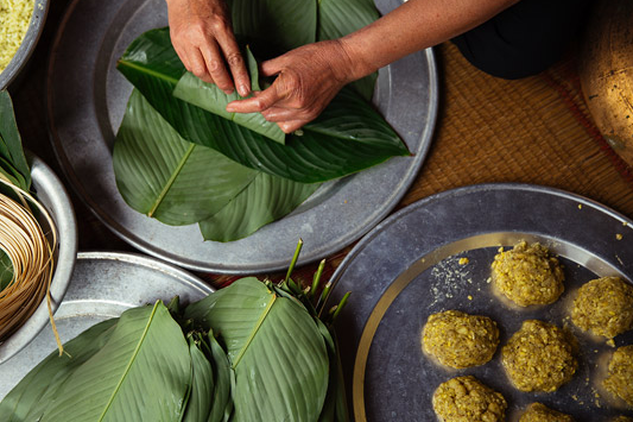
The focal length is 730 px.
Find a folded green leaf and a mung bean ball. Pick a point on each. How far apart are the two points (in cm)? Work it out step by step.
Folded green leaf: at (251, 145), depth ≈ 85.1 cm
Mung bean ball: at (460, 339), depth ≈ 84.1 cm
Offset across the image ≈ 33.1 cm
Depth offset = 85.1 − 84.1 = 1.0 cm
Total distance = √(offset across the image² + depth offset²) = √(33.1² + 1.0²) = 33.1 cm
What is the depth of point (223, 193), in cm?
87.1
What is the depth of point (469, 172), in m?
0.925
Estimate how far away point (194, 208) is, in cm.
87.0
